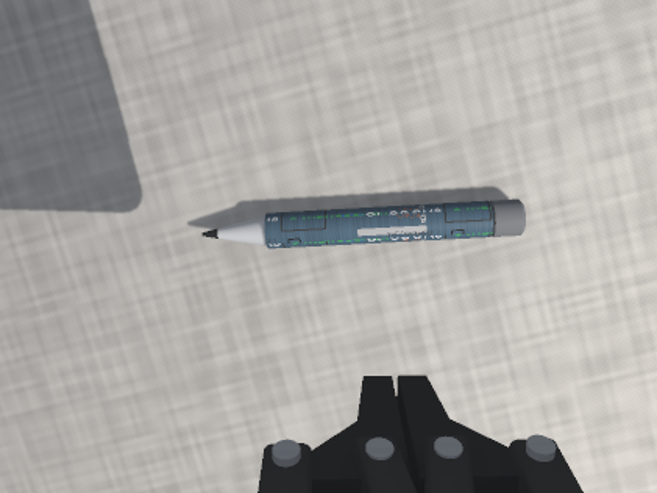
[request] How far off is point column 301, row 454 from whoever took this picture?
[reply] 9.8 cm from the camera.
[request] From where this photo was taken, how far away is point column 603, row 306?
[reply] Somewhere near 21.7 cm.
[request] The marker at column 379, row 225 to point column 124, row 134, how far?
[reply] 9.9 cm
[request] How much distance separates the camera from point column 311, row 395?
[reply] The depth is 22.9 cm.
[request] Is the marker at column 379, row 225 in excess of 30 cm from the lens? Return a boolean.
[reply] false
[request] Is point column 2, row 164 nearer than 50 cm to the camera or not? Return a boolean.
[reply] true
